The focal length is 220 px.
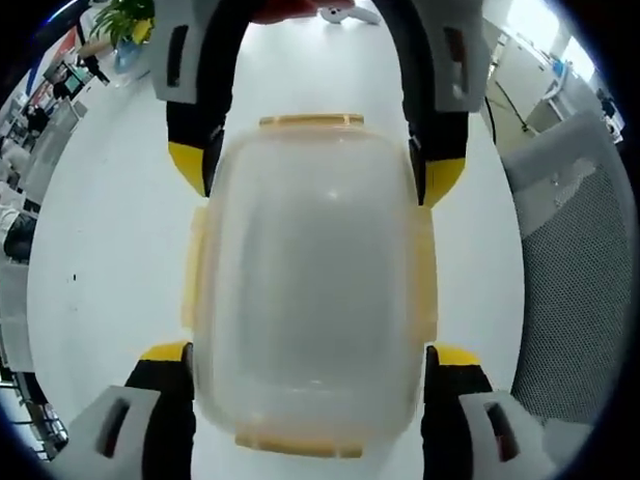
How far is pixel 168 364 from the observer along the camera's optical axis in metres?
0.063

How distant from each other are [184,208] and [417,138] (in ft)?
0.657

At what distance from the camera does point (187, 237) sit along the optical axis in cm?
17.3

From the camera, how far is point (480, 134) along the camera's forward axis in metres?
0.197

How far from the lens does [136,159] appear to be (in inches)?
8.34

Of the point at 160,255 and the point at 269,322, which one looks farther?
the point at 160,255

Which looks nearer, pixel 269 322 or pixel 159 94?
pixel 159 94

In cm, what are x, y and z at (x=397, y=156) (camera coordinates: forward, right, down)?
(18.1, 7.1, -7.6)

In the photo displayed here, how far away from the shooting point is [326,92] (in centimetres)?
21.6

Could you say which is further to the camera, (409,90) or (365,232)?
(365,232)

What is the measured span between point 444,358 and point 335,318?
0.077 metres

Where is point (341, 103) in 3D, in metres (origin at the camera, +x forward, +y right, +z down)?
(0.209, 0.025, -0.152)

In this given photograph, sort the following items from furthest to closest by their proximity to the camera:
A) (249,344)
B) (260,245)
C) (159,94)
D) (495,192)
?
(495,192) > (260,245) > (249,344) > (159,94)

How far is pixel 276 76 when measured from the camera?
0.764 feet

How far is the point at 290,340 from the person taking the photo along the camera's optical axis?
13.4 cm

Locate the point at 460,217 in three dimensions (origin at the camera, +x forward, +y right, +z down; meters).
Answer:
(0.168, 0.126, -0.021)

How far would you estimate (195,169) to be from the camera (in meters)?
0.087

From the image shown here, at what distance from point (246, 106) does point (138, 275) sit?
0.224m

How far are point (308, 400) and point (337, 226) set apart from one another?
0.126 m

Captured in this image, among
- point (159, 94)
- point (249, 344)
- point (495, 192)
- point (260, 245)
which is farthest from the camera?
point (495, 192)

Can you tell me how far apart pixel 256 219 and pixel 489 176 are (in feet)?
0.783

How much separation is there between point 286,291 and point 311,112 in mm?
182

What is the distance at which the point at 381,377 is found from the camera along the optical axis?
0.402 ft
